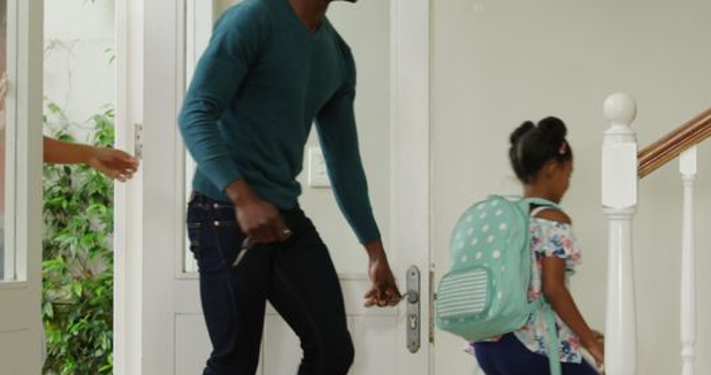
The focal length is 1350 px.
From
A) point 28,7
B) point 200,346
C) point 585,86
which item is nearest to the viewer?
point 28,7

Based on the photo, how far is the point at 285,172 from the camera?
140 inches

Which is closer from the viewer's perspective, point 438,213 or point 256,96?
point 256,96

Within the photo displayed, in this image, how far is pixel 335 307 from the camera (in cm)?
355

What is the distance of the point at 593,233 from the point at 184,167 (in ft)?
4.78

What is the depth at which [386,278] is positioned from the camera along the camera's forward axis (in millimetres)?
3603

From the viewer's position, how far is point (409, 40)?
364cm

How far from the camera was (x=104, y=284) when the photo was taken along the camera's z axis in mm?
5092

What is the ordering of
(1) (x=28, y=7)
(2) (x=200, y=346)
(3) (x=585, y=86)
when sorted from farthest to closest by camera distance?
(3) (x=585, y=86) → (2) (x=200, y=346) → (1) (x=28, y=7)

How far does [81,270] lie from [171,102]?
1.68m

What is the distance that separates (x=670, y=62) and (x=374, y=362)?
1548 millimetres

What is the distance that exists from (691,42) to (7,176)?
7.72 feet

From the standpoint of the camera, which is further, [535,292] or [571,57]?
[571,57]

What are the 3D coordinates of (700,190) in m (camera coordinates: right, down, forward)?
(1.13, 0.01, 4.38)

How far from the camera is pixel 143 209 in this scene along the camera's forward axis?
376 centimetres

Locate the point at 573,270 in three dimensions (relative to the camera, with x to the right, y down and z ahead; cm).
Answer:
(57, 22, 351)

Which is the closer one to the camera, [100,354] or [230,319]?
[230,319]

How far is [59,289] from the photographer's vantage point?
17.0 feet

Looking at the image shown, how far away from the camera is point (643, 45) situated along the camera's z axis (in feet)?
14.6

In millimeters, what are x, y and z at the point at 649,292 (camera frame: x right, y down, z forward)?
(966, 344, 4399)

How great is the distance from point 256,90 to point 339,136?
0.94 ft

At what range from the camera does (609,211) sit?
126 inches

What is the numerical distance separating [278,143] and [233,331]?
0.50 meters
